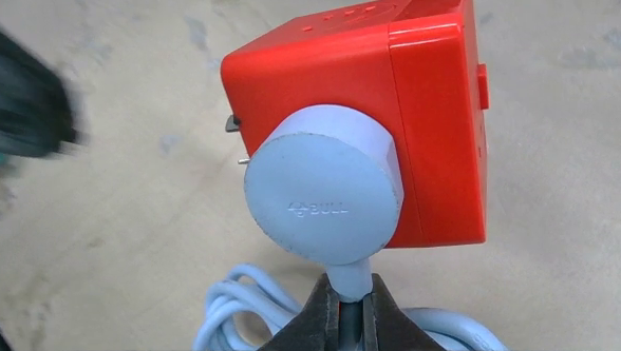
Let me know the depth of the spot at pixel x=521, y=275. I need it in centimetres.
Roughly 22.1cm from the viewpoint.
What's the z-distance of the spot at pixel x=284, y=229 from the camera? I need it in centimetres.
Close to 10.4cm.
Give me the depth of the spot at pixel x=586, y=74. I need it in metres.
It's 0.245m away.
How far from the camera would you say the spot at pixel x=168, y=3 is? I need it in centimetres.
Maybe 40.1cm.
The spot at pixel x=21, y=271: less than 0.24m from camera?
no
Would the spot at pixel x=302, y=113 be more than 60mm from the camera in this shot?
yes
